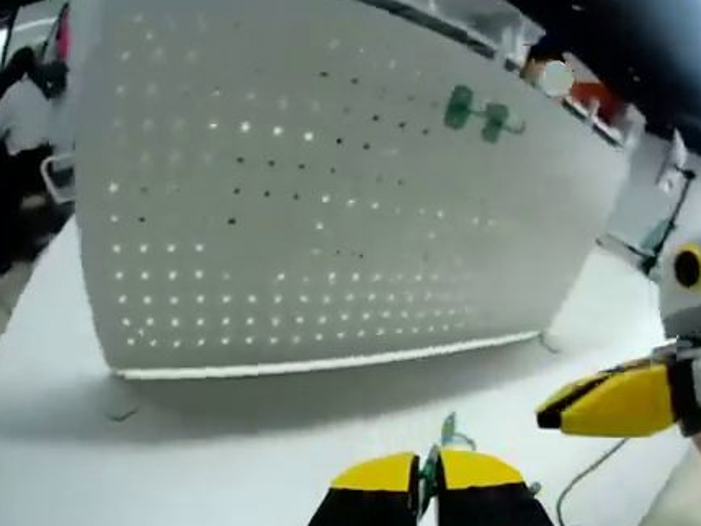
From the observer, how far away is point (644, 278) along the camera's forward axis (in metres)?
1.379

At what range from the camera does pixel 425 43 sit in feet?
0.813

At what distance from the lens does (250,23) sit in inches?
7.84

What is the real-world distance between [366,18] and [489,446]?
1.458 ft

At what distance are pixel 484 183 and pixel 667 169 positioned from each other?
1.999 m

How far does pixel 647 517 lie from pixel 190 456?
54.1 cm

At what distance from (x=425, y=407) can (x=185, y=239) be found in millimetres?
315

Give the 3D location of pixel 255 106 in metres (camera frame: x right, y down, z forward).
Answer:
(-0.075, -0.115, 0.236)

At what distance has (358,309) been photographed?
0.377 meters

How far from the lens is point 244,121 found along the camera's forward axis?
239mm

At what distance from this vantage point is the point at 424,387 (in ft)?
1.341

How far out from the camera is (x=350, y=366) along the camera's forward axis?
41.6cm

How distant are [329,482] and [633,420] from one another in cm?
26.4

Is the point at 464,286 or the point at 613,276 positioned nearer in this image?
the point at 464,286

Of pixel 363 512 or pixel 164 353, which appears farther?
pixel 164 353

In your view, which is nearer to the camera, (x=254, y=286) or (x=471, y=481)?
(x=471, y=481)

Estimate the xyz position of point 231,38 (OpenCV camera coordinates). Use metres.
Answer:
(-0.093, -0.159, 0.200)

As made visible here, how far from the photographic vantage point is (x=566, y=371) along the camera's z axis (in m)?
0.497

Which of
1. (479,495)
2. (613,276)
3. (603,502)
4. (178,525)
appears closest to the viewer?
(479,495)

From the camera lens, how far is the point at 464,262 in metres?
0.400

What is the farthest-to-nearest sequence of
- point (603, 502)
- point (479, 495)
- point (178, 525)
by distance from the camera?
point (603, 502) > point (178, 525) > point (479, 495)

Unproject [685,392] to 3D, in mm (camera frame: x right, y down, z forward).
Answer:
(131, 51, 82)

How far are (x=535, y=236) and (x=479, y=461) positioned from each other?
418 millimetres
